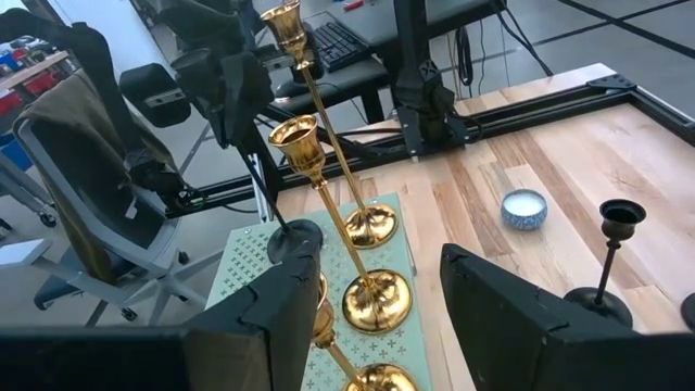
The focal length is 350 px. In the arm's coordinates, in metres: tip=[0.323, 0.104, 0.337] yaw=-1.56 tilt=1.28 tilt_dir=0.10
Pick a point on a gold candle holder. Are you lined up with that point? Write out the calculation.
Gold candle holder: pixel (380, 376)
Spot straight below the gripper: below the image
Error right in the image ≈ -0.043 m
Error up in the image ≈ 0.051 m
Image right, in the arm's axes = (cos(yaw), sin(yaw)) = (cos(-1.56), sin(-1.56)) = (0.011, -1.000)
Image up, in the arm's axes = (-sin(yaw), cos(yaw)) = (1.000, 0.011)
Move = error right × image right + error up × image up = -0.043 × (0.011, -1.000) + 0.051 × (1.000, 0.011) = (0.051, 0.044) m
Goal = tip + move = (0.323, 0.104) + (0.051, 0.044) = (0.374, 0.148) m
Length of the move = √(0.051² + 0.044²) = 0.067 m
Lined up (within 0.02 m)? 0.067 ≥ 0.02, so no
